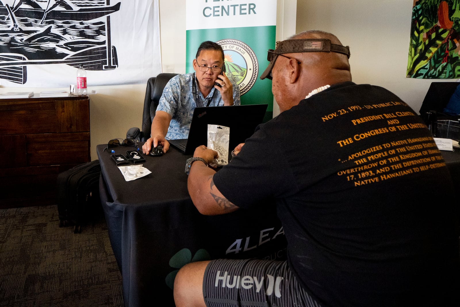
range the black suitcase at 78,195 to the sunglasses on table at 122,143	0.68 meters
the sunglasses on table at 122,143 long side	0.14 meters
